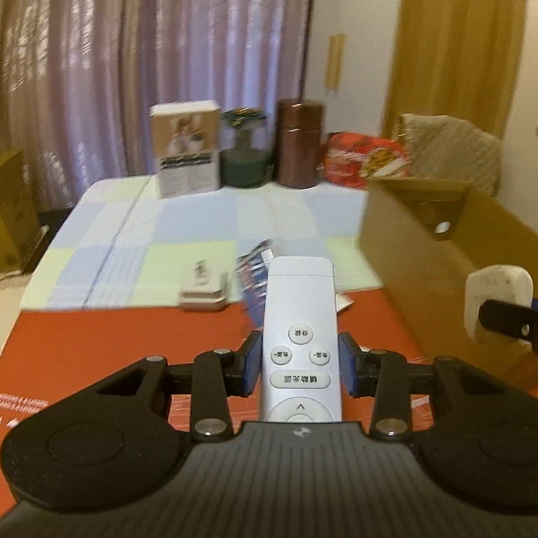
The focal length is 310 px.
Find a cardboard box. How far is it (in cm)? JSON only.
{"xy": [423, 267], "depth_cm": 33.7}
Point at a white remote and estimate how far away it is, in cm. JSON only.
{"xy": [301, 389], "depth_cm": 12.9}
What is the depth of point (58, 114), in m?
1.049
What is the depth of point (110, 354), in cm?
30.4
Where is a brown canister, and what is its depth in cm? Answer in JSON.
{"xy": [299, 122], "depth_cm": 60.6}
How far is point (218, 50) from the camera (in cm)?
114.8
